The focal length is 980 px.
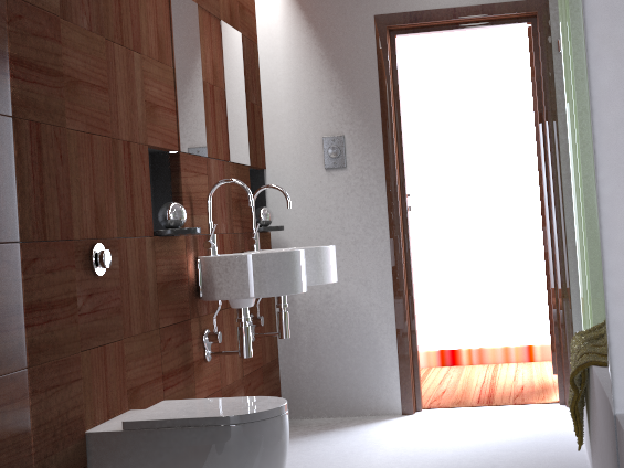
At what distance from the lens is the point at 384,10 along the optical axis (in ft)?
7.68

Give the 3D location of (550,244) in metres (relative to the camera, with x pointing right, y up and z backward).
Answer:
(0.56, -0.03, -2.26)

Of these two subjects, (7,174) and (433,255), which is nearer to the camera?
(433,255)

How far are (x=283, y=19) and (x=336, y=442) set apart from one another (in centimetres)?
103

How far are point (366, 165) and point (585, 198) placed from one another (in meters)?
0.53

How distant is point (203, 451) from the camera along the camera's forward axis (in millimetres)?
2450

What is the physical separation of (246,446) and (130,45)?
1032 millimetres

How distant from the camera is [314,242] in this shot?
7.82ft

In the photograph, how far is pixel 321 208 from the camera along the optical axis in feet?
7.81

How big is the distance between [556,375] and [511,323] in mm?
158

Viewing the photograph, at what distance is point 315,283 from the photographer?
7.83 feet

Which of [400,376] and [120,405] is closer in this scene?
[400,376]

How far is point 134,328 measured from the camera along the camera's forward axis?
2.48 m

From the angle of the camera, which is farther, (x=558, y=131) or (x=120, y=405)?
(x=120, y=405)

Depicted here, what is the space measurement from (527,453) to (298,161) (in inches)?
34.7

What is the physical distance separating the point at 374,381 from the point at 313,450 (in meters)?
0.23

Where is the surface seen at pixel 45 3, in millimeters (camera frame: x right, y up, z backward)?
(-670, 583, -2524)

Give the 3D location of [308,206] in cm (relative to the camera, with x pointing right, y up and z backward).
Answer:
(-1, 7, -239)

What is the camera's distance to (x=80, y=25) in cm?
251

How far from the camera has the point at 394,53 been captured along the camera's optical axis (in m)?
2.34

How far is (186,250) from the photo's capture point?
96.6 inches
